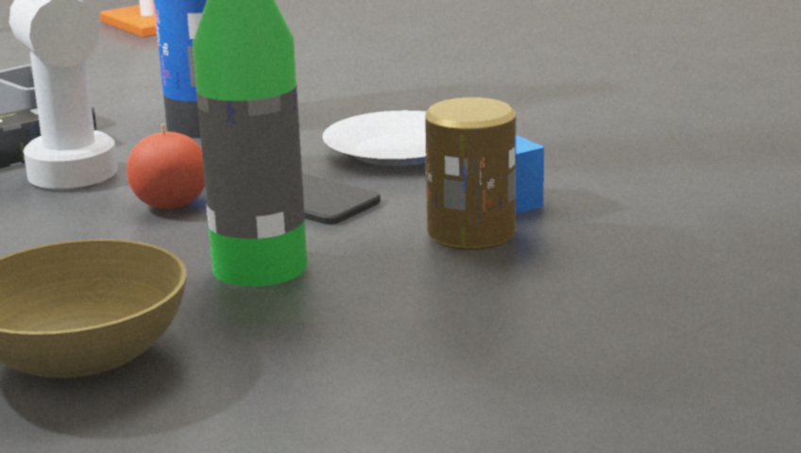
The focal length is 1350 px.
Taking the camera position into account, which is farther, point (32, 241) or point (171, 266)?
point (32, 241)

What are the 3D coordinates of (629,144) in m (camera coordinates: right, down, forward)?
(0.227, -0.081, 1.335)

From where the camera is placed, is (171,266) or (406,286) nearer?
(171,266)

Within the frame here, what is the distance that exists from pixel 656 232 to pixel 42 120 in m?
0.574

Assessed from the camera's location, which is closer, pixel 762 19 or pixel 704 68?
pixel 704 68

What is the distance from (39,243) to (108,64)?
0.585m

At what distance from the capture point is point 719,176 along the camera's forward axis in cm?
124.3

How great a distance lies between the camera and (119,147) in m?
1.374

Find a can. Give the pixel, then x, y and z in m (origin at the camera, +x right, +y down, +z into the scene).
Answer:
[470, 173], at (0.056, -0.042, 1.070)

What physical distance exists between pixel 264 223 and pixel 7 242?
0.852ft

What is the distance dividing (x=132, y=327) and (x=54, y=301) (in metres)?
0.137

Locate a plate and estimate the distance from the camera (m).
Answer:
(381, 138), 1.365 m

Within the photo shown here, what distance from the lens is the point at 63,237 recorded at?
115.2 centimetres

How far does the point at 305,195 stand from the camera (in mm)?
1205

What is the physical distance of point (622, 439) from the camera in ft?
2.691

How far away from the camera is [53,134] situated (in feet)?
4.116

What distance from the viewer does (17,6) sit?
1237mm

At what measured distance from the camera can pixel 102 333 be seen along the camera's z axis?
2.835 feet

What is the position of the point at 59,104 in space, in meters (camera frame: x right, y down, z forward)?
(-0.315, -0.113, 1.242)
